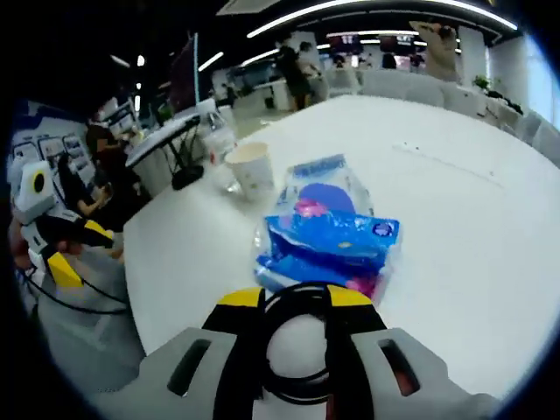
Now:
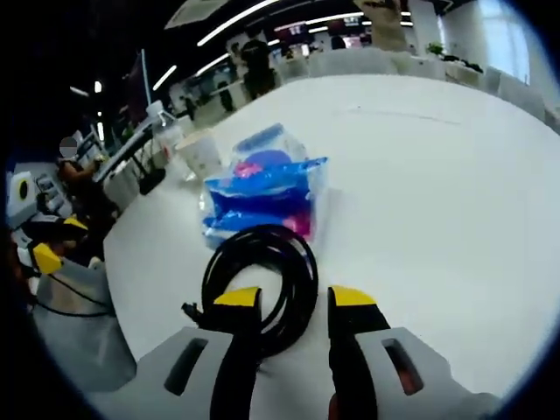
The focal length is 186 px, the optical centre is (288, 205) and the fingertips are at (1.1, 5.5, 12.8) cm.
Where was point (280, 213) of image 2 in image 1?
[345, 272]
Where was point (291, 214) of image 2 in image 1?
[356, 276]
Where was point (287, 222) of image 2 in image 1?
[351, 283]
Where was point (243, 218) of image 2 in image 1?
[305, 268]
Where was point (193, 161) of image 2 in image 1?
[245, 179]
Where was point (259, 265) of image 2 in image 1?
[312, 316]
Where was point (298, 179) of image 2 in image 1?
[377, 253]
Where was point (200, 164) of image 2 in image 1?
[252, 184]
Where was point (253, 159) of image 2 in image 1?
[312, 192]
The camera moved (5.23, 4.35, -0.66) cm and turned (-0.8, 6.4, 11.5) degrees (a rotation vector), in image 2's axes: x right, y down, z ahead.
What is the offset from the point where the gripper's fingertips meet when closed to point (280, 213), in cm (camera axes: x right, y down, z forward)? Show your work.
Match in image 1: (345, 272)
Lens distortion: too large to triangulate
Depth ≈ 16.8 cm
Right of the camera = (x - centre x) · depth / focal length = (280 - 288) · 16.8 / 186 = -0.7 cm
Down from the camera = (y - centre y) · depth / focal length = (213 - 205) · 16.8 / 186 = 0.7 cm
Offset = (right, down, depth) - fingertips = (-0.7, 0.7, 16.8) - (1.1, 5.5, 12.8) = (-1.8, -4.8, 4.0) cm
Between the fingers? no
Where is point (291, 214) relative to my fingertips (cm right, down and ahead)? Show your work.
Match in image 1: (356, 276)
Lens distortion: too large to triangulate
Depth ≈ 16.3 cm
Right of the camera = (x - centre x) · depth / focal length = (291 - 288) · 16.3 / 186 = 0.3 cm
Down from the camera = (y - centre y) · depth / focal length = (214 - 205) · 16.3 / 186 = 0.8 cm
Offset = (right, down, depth) - fingertips = (0.3, 0.8, 16.3) - (1.1, 5.5, 12.8) = (-0.8, -4.7, 3.5) cm
Between the fingers? no
